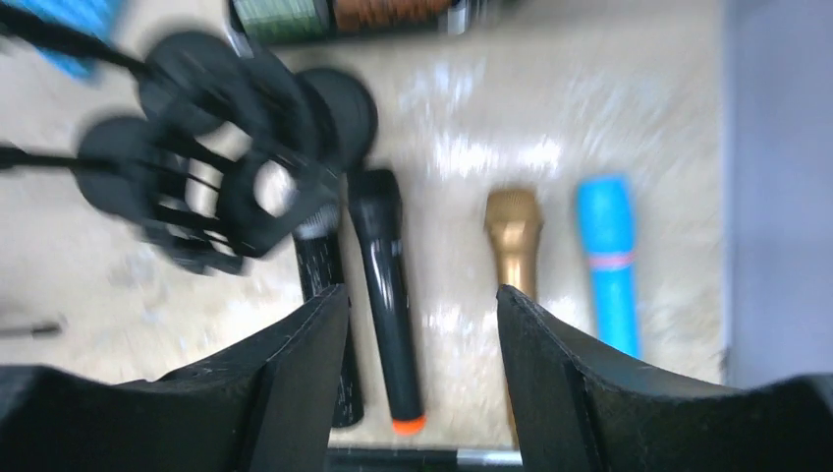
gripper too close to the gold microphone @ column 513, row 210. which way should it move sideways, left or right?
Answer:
left
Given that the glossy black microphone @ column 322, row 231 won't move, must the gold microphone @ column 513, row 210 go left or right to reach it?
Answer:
left
